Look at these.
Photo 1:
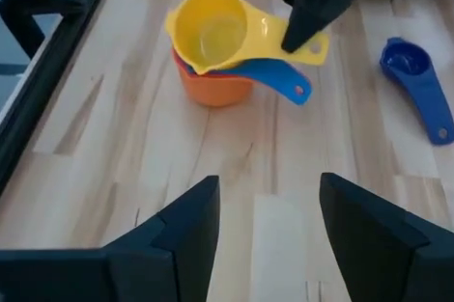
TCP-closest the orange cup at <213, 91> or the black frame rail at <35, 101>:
The orange cup.
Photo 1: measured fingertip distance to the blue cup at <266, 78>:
0.188 m.
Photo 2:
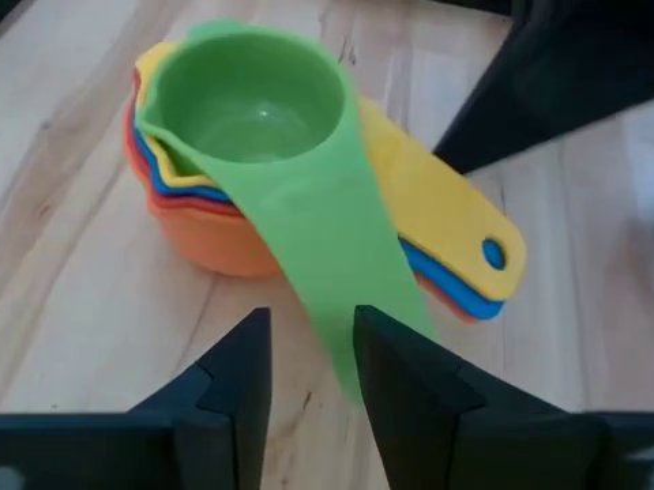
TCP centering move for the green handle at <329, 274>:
0.005 m to the right, 0.010 m up.
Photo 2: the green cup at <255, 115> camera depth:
0.157 m.
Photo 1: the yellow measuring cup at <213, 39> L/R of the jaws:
Left.
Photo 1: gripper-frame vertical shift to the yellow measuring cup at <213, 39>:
0.038 m up.
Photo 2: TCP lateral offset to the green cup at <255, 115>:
0.016 m to the left.
